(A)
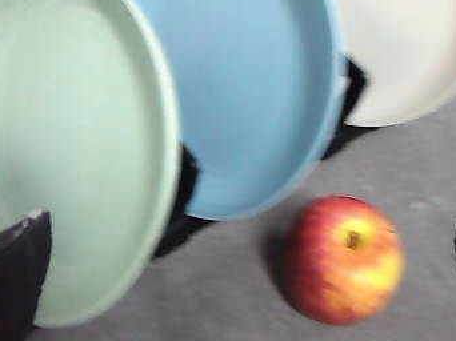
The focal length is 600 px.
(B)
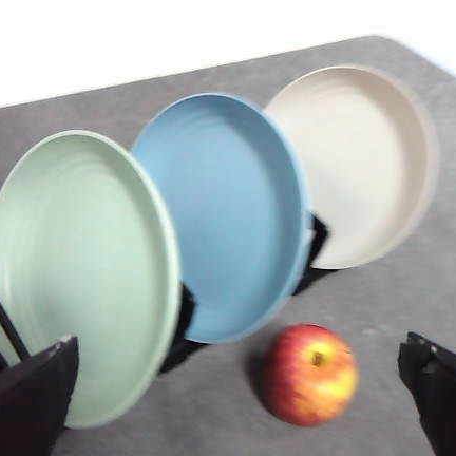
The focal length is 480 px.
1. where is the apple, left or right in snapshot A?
Right
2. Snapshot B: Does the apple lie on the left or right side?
Right
